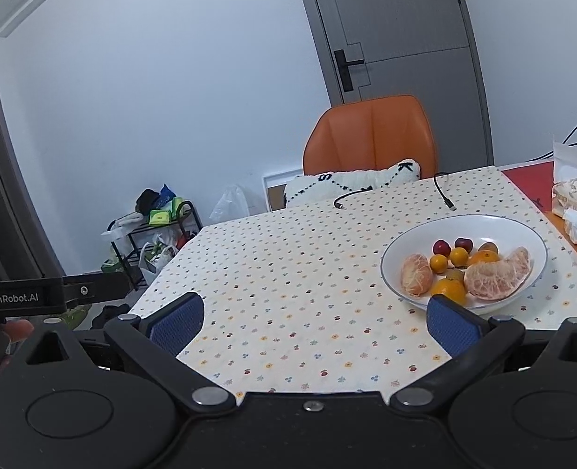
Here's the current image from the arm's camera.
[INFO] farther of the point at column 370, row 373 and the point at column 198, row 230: the point at column 198, row 230
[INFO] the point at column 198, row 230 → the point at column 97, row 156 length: 94 centimetres
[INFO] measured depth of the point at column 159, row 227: 212 centimetres
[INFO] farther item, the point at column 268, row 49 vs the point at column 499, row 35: the point at column 268, row 49
